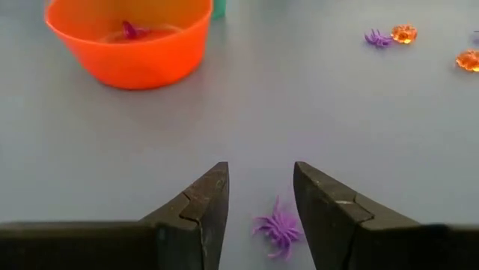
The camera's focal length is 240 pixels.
Question: how much to nudge the hand left or right for the purple spider at (278, 224)
I need it in meters. Roughly is fine. Positive means right.
Answer: 0.01

Question: In the wrist camera, up or down from the end effector centerline, how far is the purple spider at (278, 224)? I need it in meters. Roughly is fine. Use signs: + is up.
Answer: -0.03

